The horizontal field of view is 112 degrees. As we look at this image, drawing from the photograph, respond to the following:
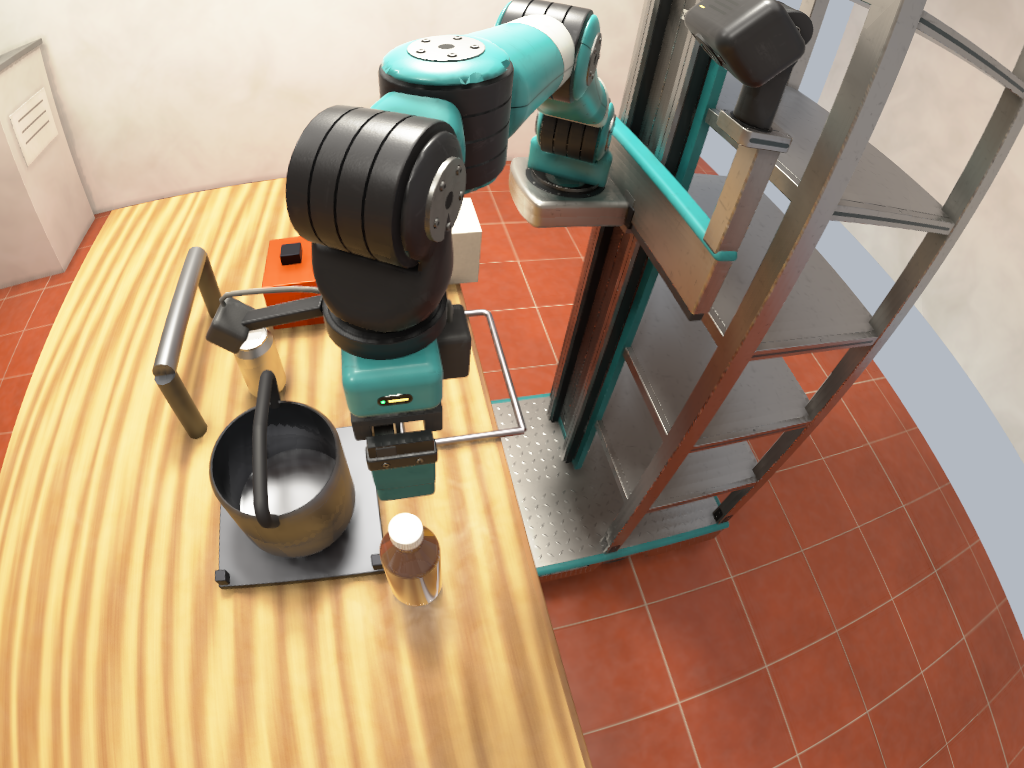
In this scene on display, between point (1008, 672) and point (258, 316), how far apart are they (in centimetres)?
253.6

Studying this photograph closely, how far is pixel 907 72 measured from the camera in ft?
6.970

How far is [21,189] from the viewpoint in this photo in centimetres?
155.1

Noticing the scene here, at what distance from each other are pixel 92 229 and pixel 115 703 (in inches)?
111.70

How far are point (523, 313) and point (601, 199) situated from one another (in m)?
1.243

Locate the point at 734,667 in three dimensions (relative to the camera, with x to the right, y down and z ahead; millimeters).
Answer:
(628, 800, 1243)

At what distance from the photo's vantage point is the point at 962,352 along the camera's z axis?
7.258 ft

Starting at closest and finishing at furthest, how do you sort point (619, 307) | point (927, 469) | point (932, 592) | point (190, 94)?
point (619, 307) < point (932, 592) < point (927, 469) < point (190, 94)

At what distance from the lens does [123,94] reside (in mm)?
1859

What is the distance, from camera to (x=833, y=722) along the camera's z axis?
112.3cm

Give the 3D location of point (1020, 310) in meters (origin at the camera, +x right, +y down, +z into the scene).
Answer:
(2.633, -0.381, 1.794)

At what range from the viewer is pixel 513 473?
142.7cm

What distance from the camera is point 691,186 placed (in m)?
1.017

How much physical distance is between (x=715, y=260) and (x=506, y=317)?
1.427 meters

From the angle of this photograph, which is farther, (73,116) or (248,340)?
(73,116)

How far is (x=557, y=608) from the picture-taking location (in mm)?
1331

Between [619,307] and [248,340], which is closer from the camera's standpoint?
[248,340]

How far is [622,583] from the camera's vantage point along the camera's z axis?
139.2cm

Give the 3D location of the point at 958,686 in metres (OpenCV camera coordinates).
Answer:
(1.576, 1.068, 1.153)

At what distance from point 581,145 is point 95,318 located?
0.999m

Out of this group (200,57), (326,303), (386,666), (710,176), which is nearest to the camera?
(326,303)

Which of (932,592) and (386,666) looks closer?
(386,666)

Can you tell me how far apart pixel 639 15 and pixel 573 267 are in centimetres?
150.1
